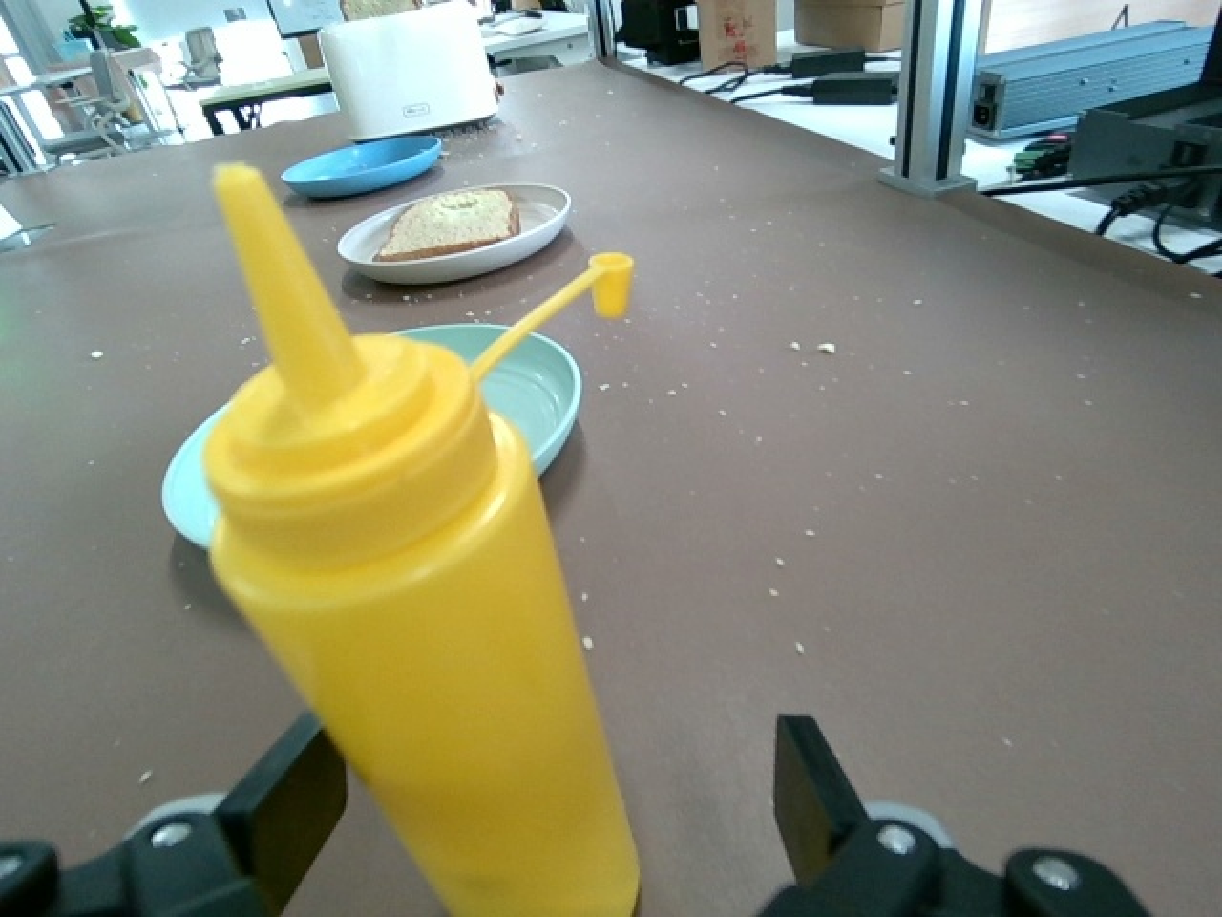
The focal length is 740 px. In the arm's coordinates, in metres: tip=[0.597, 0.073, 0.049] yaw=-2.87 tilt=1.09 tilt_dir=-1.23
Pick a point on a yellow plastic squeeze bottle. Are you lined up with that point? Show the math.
Yellow plastic squeeze bottle: at (384, 549)
Going straight down, the gripper lands at: (567, 730)
Offset right in the picture ~ -0.005 m
Offset up in the picture ~ -0.033 m, after correcting for the viewing angle (in raw pixels, the point is above the landing spot)
Picture right, in the arm's axes = (cos(yaw), sin(yaw)) = (cos(-2.87), sin(-2.87)) = (-0.963, -0.268)
Picture up, in the arm's axes = (-sin(yaw), cos(yaw)) = (0.268, -0.963)
Move = offset right * picture right + offset up * picture up = -0.005 * (-0.963, -0.268) + (-0.033) * (0.268, -0.963) = (-0.004, 0.033) m
Goal = tip + move = (0.597, 0.073) + (-0.004, 0.033) = (0.593, 0.106) m
Distance to move = sqrt((-0.004)**2 + 0.033**2) = 0.033 m
Lined up (within 0.02 m)? 0.033 >= 0.02, so no
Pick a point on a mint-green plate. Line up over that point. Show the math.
Mint-green plate: at (531, 386)
Going straight down, the gripper lands at: (567, 730)
Offset right in the picture ~ -0.035 m
Offset up in the picture ~ 0.242 m
Picture right, in the arm's axes = (cos(yaw), sin(yaw)) = (cos(-2.87), sin(-2.87)) = (-0.963, -0.268)
Picture up, in the arm's axes = (-sin(yaw), cos(yaw)) = (0.268, -0.963)
Move = offset right * picture right + offset up * picture up = -0.035 * (-0.963, -0.268) + 0.242 * (0.268, -0.963) = (0.099, -0.224) m
Goal = tip + move = (0.597, 0.073) + (0.099, -0.224) = (0.696, -0.151) m
Distance to move = sqrt(0.099**2 + (-0.224)**2) = 0.245 m
Lined up to begin with (within 0.02 m)? 0.245 >= 0.02, so no
